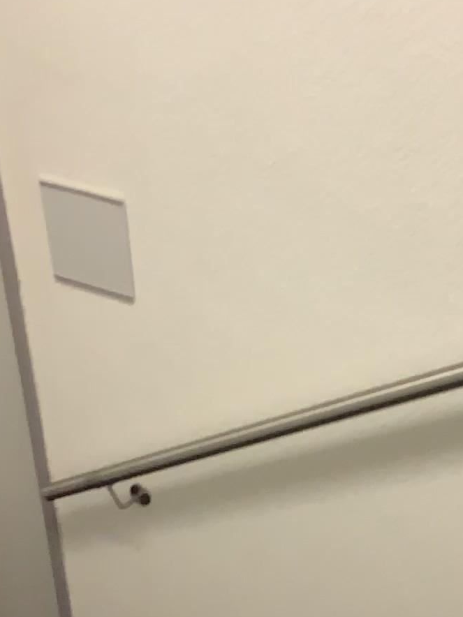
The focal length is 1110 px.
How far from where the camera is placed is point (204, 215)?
2.08 metres

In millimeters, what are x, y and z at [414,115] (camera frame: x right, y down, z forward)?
(288, -303, 1750)

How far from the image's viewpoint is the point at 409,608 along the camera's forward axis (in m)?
2.21

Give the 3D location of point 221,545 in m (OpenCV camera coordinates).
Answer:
(-0.02, 0.53, 2.46)

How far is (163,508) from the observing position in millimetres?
2516

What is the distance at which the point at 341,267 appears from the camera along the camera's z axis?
1.96 m

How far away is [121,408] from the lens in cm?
245

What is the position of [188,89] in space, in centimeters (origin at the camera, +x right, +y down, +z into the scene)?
(-7, -38, 198)

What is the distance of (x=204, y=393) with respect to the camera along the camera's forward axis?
2.28 metres

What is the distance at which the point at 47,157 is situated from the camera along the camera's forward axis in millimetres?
2246

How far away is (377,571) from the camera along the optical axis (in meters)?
2.22

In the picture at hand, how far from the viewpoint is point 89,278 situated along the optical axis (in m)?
2.33
